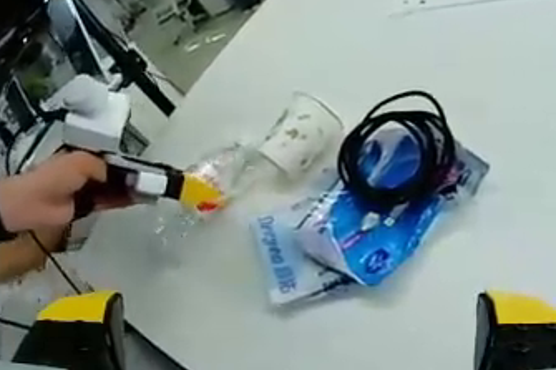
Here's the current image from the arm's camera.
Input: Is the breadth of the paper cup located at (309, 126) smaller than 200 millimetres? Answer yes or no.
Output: Yes
